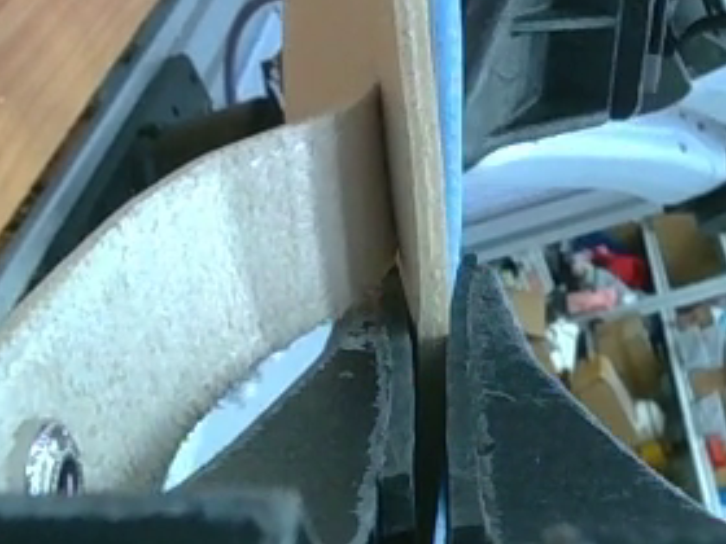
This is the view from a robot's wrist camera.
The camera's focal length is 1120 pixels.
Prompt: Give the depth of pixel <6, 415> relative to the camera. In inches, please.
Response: approximately 3.5 in

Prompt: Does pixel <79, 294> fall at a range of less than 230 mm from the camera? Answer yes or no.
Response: yes

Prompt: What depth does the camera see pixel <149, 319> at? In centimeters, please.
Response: approximately 9.8 cm

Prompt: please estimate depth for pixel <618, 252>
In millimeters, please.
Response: approximately 5601 mm

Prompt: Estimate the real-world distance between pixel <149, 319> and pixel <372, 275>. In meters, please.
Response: approximately 0.029 m

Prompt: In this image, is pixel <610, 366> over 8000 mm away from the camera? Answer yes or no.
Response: no

